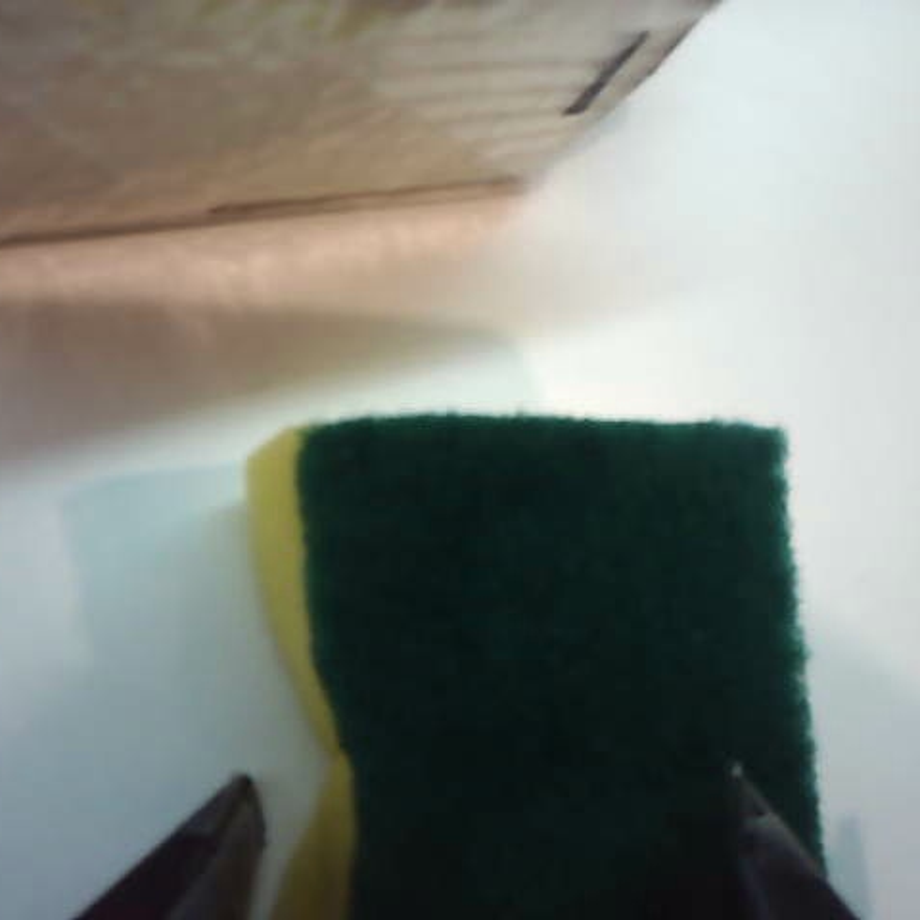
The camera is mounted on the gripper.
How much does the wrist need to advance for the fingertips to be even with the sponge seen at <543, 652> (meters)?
0.012 m.
